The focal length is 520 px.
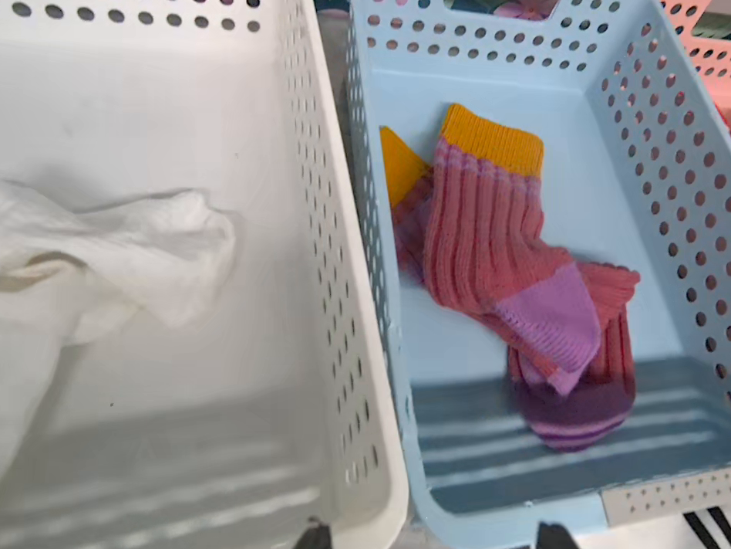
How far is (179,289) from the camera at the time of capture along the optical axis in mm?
242

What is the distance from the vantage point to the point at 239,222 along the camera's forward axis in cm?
28.6

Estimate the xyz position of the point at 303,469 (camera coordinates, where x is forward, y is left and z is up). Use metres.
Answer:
(0.239, 0.026, -0.080)

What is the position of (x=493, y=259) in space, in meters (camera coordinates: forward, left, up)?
(0.236, -0.060, 0.007)

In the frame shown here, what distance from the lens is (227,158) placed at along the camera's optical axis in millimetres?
302

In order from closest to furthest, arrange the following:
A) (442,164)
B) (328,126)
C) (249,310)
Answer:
(328,126) < (249,310) < (442,164)

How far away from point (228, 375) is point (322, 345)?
4.3 centimetres

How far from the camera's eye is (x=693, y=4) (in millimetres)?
341

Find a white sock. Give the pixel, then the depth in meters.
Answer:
(48, 256), 0.228 meters

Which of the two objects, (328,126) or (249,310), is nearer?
(328,126)

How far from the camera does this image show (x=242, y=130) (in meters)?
0.312

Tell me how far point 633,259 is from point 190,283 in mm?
263

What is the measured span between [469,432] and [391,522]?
10.8 cm

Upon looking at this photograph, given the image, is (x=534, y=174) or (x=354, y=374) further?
(x=534, y=174)

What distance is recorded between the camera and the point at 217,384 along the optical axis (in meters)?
0.249

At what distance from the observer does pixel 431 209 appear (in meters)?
0.264

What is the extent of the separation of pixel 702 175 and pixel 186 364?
29.4cm

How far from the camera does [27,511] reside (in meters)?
0.221

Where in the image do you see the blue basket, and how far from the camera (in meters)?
(675, 112), 0.297 meters
